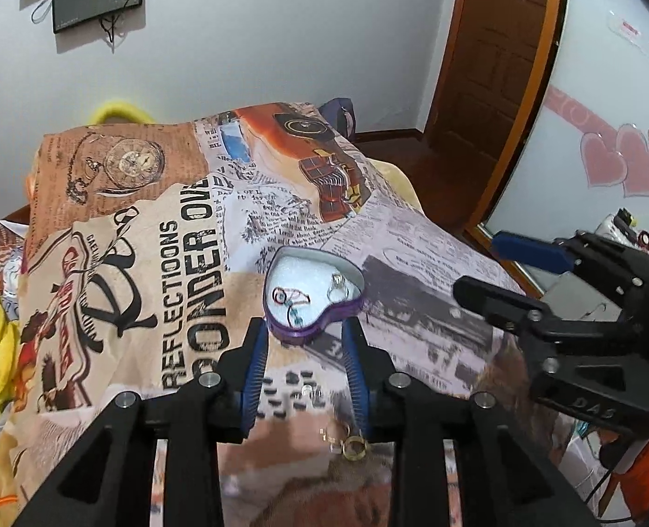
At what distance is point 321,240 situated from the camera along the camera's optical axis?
0.36 meters

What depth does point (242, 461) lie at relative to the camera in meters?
0.16

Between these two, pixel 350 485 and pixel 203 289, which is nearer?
pixel 350 485

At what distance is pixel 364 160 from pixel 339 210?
0.649 feet

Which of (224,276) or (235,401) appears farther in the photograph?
(224,276)

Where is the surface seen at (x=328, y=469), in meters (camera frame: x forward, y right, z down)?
(0.179, 0.006, 0.159)

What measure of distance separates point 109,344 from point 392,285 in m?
0.30

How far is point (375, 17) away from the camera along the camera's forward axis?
3.908 feet

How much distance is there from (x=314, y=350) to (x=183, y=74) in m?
1.33

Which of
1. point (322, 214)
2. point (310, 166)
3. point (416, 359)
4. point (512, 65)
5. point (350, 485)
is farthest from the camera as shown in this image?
point (512, 65)

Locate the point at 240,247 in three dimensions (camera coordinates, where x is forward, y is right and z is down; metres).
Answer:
(0.306, -0.092, -0.017)

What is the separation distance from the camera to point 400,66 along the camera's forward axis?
155.1 centimetres

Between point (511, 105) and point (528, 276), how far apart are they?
3.513ft

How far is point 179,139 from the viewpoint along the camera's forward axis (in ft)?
1.92

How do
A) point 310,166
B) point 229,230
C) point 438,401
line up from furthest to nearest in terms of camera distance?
1. point 310,166
2. point 229,230
3. point 438,401

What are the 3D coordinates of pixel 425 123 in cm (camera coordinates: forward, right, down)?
(197.4, 81.4, -109.9)

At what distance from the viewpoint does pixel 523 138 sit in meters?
0.88

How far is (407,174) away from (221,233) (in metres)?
1.61

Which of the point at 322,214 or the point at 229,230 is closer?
the point at 229,230

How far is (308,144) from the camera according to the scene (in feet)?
2.04

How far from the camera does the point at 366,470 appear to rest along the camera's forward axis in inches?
7.06

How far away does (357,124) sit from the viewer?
1.76m

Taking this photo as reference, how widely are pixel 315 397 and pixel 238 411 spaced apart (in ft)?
0.57
